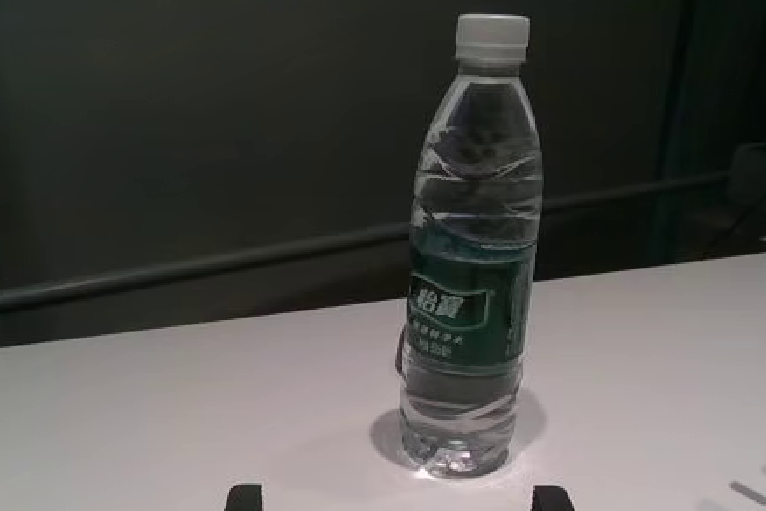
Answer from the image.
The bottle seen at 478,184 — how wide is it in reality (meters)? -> About 0.059 meters, judging by the image.
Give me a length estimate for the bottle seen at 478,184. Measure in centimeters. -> Around 22.5 centimeters long.
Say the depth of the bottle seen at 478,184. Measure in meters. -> It's 0.307 meters away.
